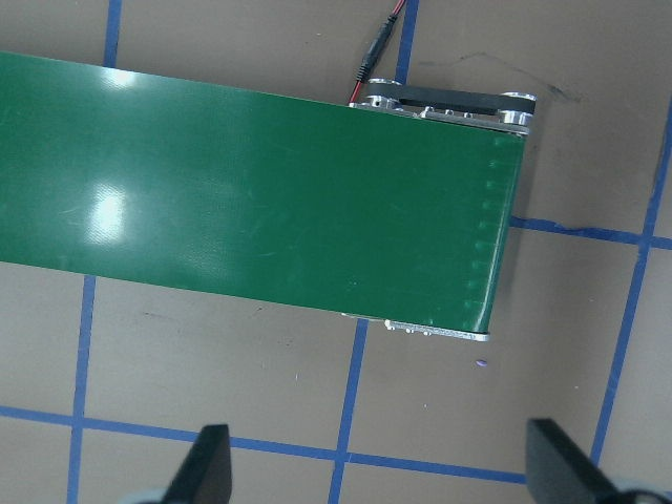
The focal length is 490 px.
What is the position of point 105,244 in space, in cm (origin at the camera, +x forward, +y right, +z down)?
(35.3, -17.1, -0.5)

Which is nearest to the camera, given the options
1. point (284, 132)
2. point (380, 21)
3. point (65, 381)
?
point (284, 132)

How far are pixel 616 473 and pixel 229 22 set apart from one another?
53.4cm

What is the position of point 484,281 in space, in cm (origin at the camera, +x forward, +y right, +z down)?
(36.0, 10.7, 2.3)

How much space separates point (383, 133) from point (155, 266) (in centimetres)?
19.1

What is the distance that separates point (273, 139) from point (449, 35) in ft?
0.583

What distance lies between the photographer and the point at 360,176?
34.9 cm

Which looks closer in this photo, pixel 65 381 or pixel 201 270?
pixel 201 270

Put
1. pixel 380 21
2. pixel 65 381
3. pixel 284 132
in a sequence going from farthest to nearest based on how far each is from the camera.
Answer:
pixel 65 381
pixel 380 21
pixel 284 132

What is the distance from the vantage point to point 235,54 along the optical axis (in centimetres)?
39.9

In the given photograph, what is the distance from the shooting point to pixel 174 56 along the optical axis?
39.8 centimetres

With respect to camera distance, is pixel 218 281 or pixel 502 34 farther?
pixel 502 34

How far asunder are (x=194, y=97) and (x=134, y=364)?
24.5cm

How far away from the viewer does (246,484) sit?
454 millimetres

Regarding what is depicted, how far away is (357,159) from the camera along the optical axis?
0.347 m

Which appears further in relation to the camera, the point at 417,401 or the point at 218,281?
the point at 417,401

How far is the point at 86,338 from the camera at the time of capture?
1.416 ft

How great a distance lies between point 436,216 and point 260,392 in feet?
0.742

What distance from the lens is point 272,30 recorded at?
397mm

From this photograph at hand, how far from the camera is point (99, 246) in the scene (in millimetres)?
353

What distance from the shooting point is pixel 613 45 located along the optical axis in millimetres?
402

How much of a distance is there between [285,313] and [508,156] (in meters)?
0.225

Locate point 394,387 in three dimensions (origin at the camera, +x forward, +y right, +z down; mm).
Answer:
(442, 49, 125)
